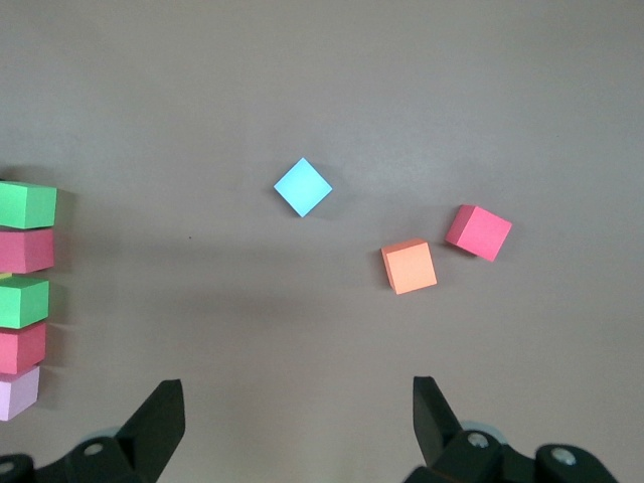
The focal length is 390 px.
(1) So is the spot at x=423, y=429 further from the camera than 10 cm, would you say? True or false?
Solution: True
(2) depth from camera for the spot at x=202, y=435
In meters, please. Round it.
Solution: 0.65
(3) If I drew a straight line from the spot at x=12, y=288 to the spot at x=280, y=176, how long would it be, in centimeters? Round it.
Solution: 42
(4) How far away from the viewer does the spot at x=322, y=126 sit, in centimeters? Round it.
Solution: 59
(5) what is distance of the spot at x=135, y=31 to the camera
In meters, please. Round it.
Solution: 0.58
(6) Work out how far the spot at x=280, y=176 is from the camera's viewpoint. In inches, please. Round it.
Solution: 24
